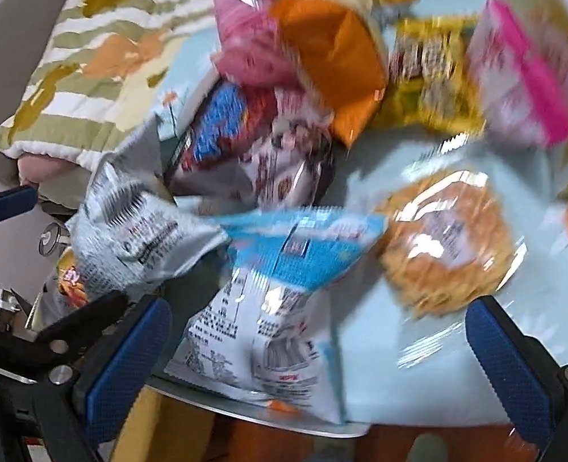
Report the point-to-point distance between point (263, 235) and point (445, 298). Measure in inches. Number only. 4.2
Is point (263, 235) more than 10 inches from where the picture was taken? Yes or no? no
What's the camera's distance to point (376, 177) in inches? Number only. 9.5
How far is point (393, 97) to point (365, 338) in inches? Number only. 6.3
